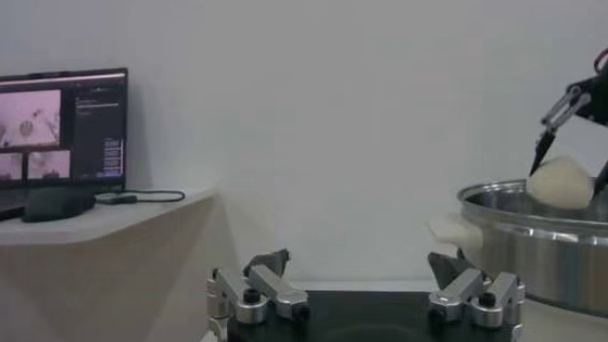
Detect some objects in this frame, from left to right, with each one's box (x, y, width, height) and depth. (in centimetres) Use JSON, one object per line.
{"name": "black computer mouse", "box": [22, 188, 74, 35], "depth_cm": 48.6}
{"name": "black cable", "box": [97, 190, 89, 15], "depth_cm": 60.0}

